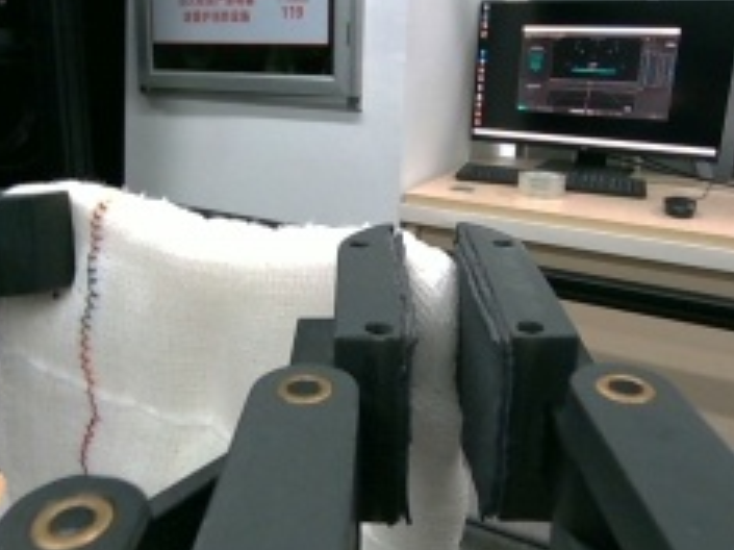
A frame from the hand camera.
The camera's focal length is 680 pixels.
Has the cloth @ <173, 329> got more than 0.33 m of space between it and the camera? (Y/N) N
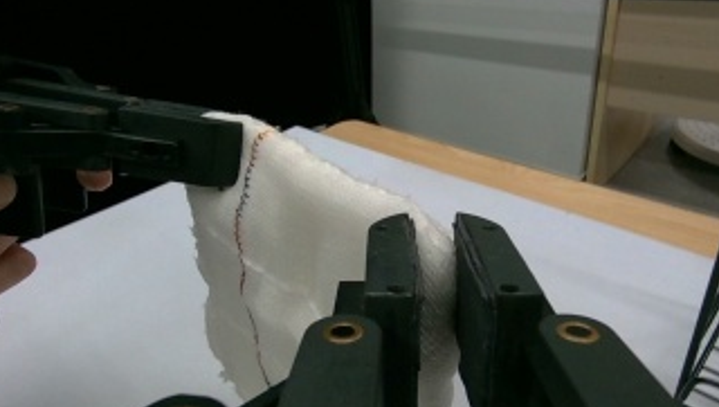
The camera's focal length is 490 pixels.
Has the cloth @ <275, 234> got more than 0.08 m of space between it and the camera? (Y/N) Y
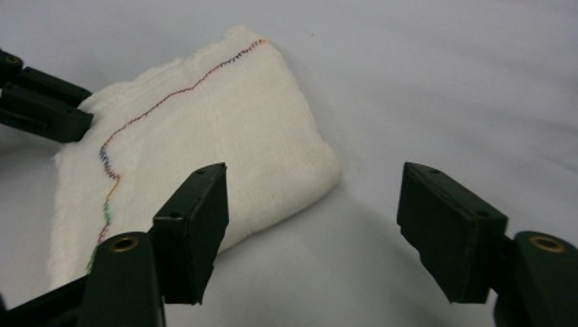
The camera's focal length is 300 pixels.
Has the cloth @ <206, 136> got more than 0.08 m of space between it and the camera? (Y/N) Y
